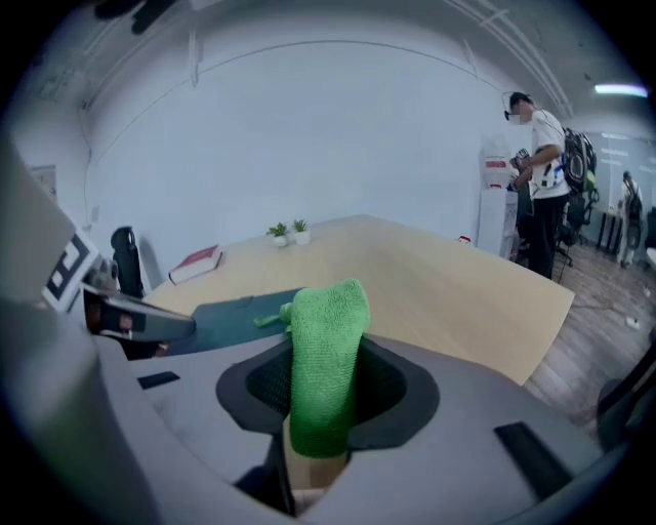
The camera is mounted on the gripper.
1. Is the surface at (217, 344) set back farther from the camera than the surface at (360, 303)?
yep
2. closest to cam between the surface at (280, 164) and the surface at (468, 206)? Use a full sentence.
From the camera's viewpoint, the closer of the surface at (280, 164) and the surface at (468, 206) is the surface at (280, 164).
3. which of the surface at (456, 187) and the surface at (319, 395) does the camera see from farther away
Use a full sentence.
Between the surface at (456, 187) and the surface at (319, 395), the more distant from the lens is the surface at (456, 187).
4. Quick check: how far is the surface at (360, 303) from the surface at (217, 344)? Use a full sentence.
The surface at (217, 344) lies at a distance from the surface at (360, 303) of about 17.5 cm.
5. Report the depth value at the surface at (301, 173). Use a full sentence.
The distance between the lens and the surface at (301, 173) is 91.2 cm.
